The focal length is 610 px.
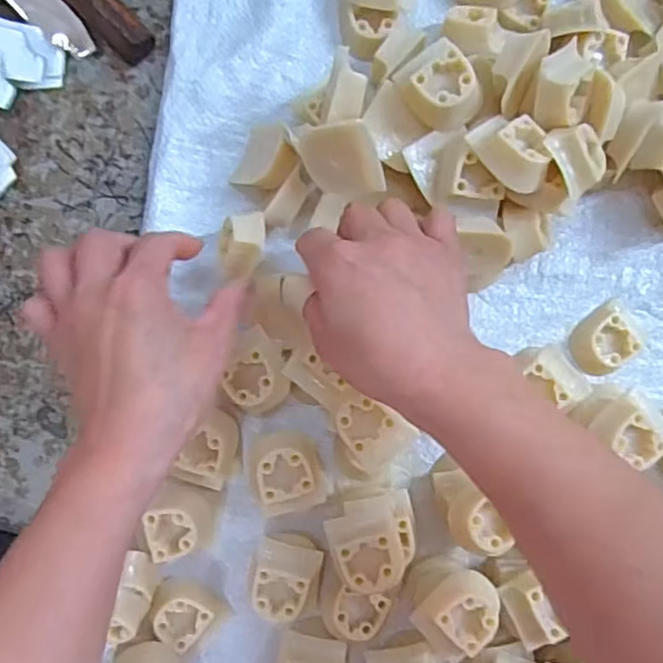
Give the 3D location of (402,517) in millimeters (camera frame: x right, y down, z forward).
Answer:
(41, 106, 348)

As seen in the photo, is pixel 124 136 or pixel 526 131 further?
pixel 124 136

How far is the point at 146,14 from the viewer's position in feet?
1.281

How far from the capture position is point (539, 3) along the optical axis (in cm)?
38.2

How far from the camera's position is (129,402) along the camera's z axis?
0.269 metres

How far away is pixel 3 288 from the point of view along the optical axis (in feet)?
1.276

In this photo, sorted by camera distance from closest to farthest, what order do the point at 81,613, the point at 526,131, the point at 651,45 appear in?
1. the point at 81,613
2. the point at 526,131
3. the point at 651,45

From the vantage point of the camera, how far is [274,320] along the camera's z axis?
14.91 inches

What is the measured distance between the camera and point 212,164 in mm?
386

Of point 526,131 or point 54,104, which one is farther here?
point 54,104

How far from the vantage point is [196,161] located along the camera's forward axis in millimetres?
382

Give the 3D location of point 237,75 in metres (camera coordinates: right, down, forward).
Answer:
(-0.058, -0.157, 0.379)

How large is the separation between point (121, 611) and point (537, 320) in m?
0.307

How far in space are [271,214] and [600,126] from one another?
0.634ft

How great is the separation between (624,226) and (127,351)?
12.42 inches

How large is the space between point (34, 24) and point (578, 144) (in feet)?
1.079

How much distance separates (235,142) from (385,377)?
20.6 cm

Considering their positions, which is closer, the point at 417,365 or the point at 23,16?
the point at 417,365

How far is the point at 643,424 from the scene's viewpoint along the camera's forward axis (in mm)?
335

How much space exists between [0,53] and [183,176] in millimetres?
125

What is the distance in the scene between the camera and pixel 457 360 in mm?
256

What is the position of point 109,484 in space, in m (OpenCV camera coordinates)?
(-0.093, 0.064, 0.258)

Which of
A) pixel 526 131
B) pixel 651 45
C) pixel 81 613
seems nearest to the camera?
pixel 81 613
